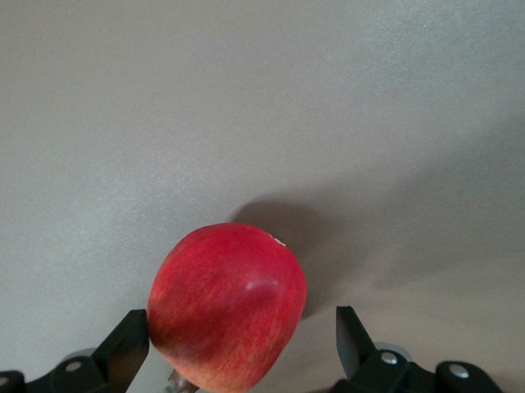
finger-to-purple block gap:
purple block not visible
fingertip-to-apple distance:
42 mm
